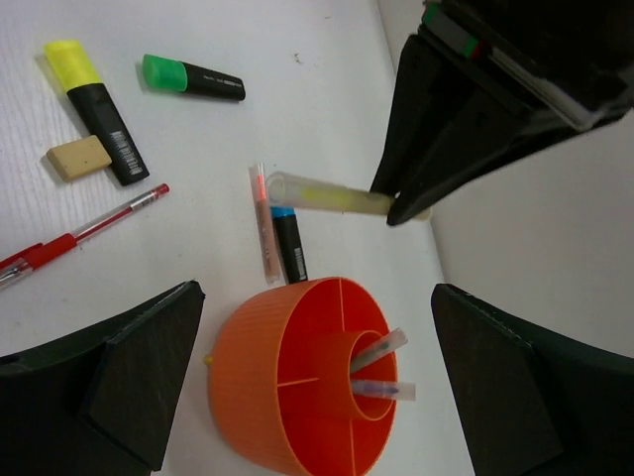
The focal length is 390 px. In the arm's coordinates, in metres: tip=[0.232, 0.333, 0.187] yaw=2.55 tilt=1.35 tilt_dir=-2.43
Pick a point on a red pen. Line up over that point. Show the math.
Red pen: pixel (32, 258)
Going straight down, the gripper lands at: (111, 331)
Error right in the image ≈ -0.057 m
Error up in the image ≈ 0.036 m
Image right, in the arm's axes = (cos(yaw), sin(yaw)) = (cos(2.55), sin(2.55)) = (-0.830, 0.558)
Image up, in the arm's axes = (-sin(yaw), cos(yaw)) = (-0.558, -0.830)
Move = error right × image right + error up × image up = -0.057 × (-0.830, 0.558) + 0.036 × (-0.558, -0.830) = (0.027, -0.062) m
New position = tip + move = (0.232, 0.333) + (0.027, -0.062) = (0.259, 0.271) m
Length of the move = √(0.027² + (-0.062)²) = 0.068 m
Already lined up (within 0.02 m)? 0.068 ≥ 0.02, so no
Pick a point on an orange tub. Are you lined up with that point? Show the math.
Orange tub: pixel (309, 401)
Going straight down, the gripper lands at: (111, 331)
Error right in the image ≈ 0.115 m
Error up in the image ≈ -0.043 m
Image right, in the arm's axes = (cos(yaw), sin(yaw)) = (cos(2.55), sin(2.55)) = (-0.830, 0.558)
Image up, in the arm's axes = (-sin(yaw), cos(yaw)) = (-0.558, -0.830)
Move = error right × image right + error up × image up = 0.115 × (-0.830, 0.558) + (-0.043) × (-0.558, -0.830) = (-0.071, 0.100) m
New position = tip + move = (0.232, 0.333) + (-0.071, 0.100) = (0.161, 0.433) m
Length of the move = √((-0.071)² + 0.100²) = 0.123 m
Lined up (within 0.02 m)? 0.123 ≥ 0.02, so no
